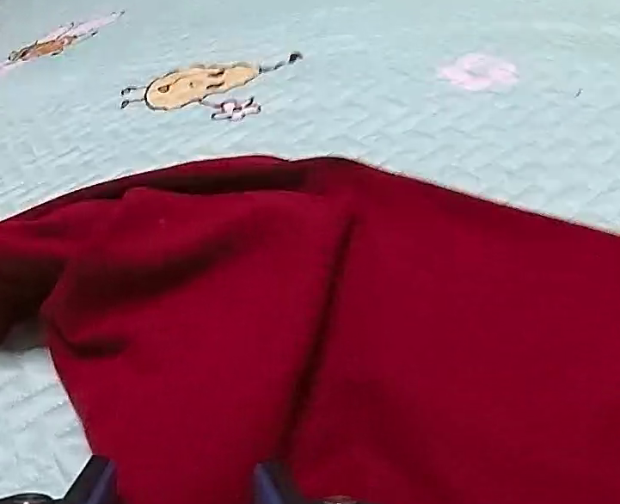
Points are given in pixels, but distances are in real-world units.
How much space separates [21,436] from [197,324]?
8.9cm

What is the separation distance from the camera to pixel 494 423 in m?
0.206

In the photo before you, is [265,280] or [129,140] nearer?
[265,280]

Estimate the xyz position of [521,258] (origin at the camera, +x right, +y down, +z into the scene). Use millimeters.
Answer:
(93, 1, 269)

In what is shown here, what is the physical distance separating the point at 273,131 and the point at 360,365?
0.709ft

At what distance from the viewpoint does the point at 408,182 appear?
319 mm

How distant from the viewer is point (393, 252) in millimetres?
283

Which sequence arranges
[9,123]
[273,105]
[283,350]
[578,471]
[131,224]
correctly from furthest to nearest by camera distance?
[9,123] > [273,105] > [131,224] > [283,350] > [578,471]

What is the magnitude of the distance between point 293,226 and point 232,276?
0.039m

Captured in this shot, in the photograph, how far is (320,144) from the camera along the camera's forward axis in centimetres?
38.3

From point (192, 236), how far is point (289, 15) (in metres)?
0.396

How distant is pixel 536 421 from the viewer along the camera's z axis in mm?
204

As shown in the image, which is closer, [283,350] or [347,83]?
[283,350]

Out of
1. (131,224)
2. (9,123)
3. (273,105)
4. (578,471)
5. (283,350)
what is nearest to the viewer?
(578,471)

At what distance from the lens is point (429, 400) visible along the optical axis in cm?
21.8

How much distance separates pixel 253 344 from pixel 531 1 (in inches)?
18.02

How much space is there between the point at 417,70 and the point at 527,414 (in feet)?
0.984

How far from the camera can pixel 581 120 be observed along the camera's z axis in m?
0.358

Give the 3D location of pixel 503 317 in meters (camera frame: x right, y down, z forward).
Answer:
(0.077, 0.024, 0.245)

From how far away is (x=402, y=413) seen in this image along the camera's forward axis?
21.6 cm

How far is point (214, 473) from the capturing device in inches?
7.20

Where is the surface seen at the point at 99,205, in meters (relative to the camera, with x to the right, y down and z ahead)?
(-0.098, -0.023, 0.289)

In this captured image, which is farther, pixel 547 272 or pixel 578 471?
pixel 547 272
